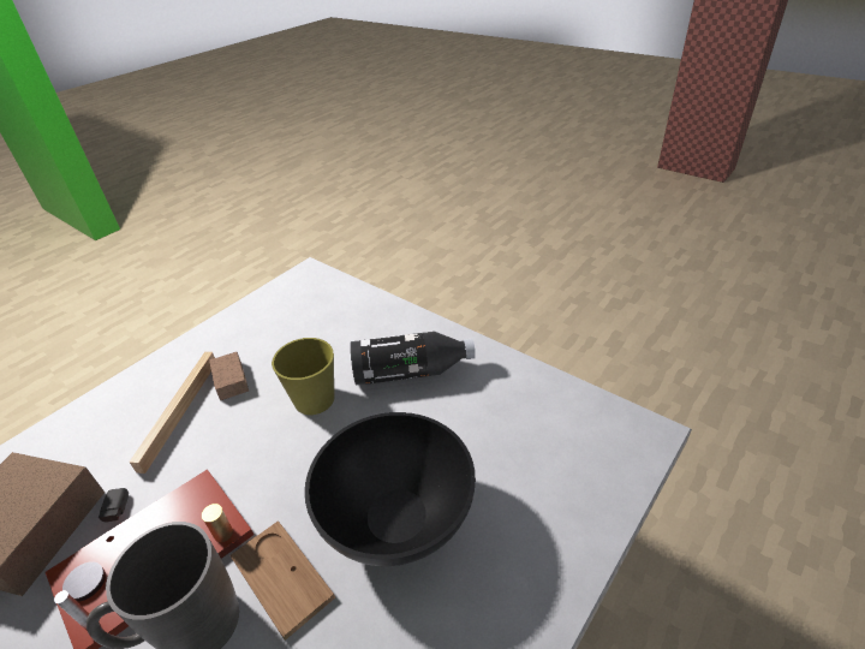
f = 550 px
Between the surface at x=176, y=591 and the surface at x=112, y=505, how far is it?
15.6 cm
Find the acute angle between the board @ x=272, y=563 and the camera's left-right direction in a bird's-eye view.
48°
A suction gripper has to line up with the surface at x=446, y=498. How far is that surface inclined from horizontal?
44°
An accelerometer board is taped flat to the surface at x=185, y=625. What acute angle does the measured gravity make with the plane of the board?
1°
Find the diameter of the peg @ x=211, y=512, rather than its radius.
2.1 cm
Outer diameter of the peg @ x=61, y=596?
1.1 cm
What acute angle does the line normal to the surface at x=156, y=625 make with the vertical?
90°
